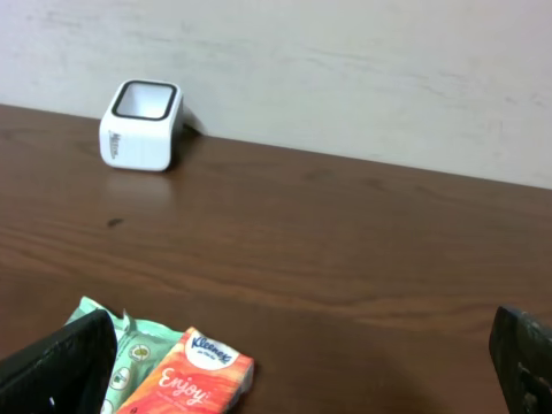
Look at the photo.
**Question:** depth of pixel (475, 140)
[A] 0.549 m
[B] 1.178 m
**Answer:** [A] 0.549 m

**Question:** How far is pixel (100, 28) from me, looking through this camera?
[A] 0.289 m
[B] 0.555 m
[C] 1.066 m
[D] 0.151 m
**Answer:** [B] 0.555 m

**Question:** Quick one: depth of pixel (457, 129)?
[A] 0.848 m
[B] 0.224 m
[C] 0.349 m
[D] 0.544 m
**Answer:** [D] 0.544 m

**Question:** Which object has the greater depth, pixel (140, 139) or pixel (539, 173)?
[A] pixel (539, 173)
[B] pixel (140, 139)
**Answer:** [A] pixel (539, 173)

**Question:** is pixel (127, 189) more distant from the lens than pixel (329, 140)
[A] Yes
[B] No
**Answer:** [B] No

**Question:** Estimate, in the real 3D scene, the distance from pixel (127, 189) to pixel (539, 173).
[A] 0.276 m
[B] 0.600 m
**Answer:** [B] 0.600 m

